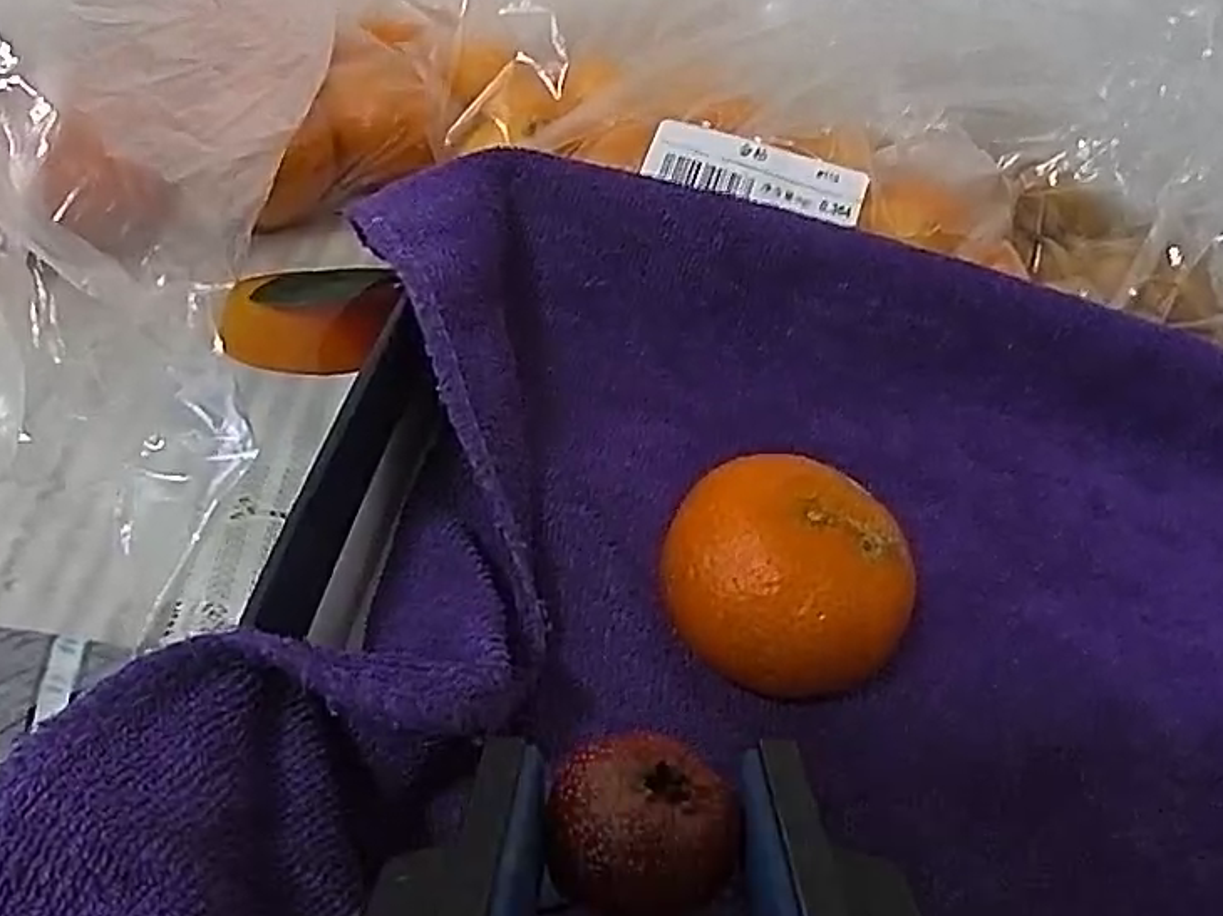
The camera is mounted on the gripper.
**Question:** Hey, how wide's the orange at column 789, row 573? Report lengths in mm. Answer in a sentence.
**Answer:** The orange at column 789, row 573 is approximately 41 millimeters in width.

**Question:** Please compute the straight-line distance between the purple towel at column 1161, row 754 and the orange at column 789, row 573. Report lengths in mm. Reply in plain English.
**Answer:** Straight-line distance, the purple towel at column 1161, row 754 to the orange at column 789, row 573: 88 millimeters.

